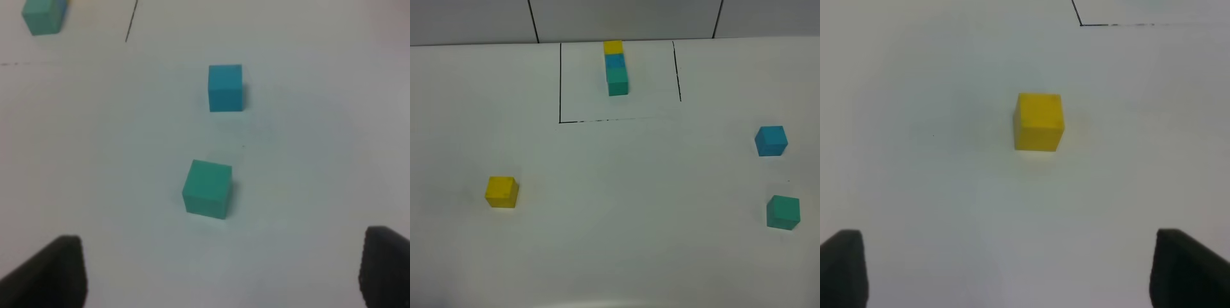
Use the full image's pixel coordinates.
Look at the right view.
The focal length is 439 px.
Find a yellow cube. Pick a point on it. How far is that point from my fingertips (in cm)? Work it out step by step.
Where the fingertips would meet: at (1013, 243), depth ≈ 12.4 cm
Yellow cube: at (1039, 121), depth ≈ 38.7 cm
Ahead = object depth - fingertip depth = 38.7 - 12.4 = 26.3 cm
Right of the fingertips ≈ 3.0 cm
Down from the fingertips ≈ -4.3 cm
Distance = sqrt(ahead^2 + right^2 + down^2) = sqrt(26.3^2 + 3.0^2 + (-4.3)^2) = 26.8 cm
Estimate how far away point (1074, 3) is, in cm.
56.9
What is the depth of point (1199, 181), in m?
0.418
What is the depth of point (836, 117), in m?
0.426
